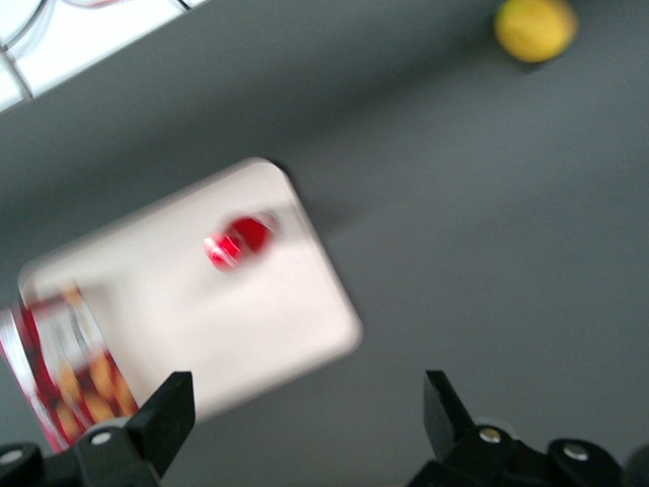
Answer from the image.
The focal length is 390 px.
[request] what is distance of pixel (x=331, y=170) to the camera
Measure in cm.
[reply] Approximately 50 centimetres.
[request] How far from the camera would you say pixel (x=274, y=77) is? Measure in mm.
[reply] It's roughly 483 millimetres from the lens.
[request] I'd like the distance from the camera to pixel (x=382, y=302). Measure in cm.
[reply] That's 53 centimetres.
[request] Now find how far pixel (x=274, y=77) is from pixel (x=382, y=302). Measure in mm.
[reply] That's roughly 321 millimetres.
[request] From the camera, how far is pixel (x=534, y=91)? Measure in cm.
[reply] Approximately 49 centimetres.
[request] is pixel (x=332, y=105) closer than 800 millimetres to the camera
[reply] yes
